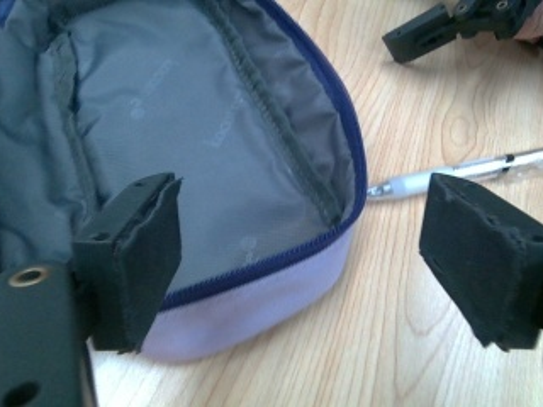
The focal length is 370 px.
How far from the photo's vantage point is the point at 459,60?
0.841 ft

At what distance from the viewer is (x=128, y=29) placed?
0.220m

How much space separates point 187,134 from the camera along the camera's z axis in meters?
0.188

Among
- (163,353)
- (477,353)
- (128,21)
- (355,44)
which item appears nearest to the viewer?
(163,353)

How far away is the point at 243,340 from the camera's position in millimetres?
141

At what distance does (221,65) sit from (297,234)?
11.1 cm

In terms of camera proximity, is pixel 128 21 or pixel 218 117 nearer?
pixel 218 117

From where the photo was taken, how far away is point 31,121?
177 mm

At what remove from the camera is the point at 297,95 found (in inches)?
7.73

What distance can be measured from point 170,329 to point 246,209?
63 millimetres

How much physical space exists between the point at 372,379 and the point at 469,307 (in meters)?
0.079

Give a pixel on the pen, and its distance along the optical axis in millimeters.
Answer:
[479,170], 198 millimeters

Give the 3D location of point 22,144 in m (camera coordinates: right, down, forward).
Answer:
(-0.110, -0.026, 0.164)

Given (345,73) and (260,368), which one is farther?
(345,73)

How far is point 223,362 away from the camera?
145 millimetres

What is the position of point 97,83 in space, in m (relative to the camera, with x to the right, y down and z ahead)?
(-0.094, -0.065, 0.199)

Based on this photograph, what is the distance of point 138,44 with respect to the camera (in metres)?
0.215

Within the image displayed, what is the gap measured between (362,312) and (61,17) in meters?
0.233
